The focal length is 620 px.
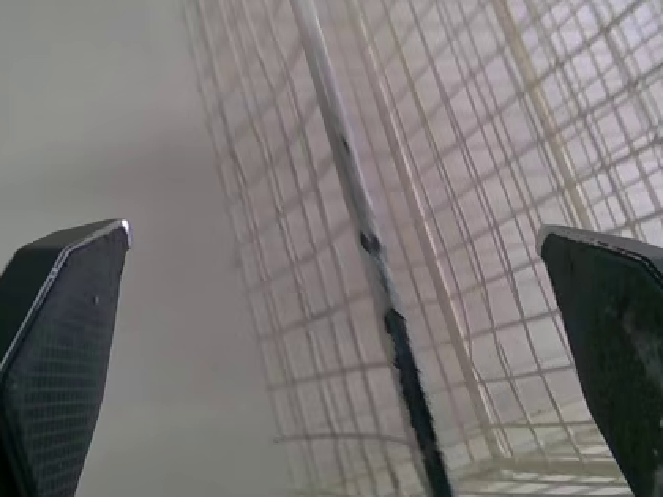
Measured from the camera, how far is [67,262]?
0.073m

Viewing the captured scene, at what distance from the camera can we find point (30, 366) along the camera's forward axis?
0.064m

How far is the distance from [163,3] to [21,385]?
19.4 cm

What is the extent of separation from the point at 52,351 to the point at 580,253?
73 mm

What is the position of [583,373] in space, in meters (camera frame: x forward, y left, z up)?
(0.092, -0.036, -0.018)

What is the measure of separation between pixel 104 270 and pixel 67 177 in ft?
0.381

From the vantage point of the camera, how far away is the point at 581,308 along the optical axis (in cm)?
9.2

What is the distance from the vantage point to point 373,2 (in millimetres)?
258

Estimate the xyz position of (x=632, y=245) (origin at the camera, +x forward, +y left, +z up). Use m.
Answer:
(0.085, -0.040, 0.001)

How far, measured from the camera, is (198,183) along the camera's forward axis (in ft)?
0.673

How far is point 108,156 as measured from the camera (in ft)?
0.645

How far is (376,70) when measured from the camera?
0.246 meters

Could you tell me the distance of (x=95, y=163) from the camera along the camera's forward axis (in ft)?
0.638

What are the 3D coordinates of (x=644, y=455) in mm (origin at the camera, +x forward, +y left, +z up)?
(77, -37, -25)

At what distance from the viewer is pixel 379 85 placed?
9.59 inches
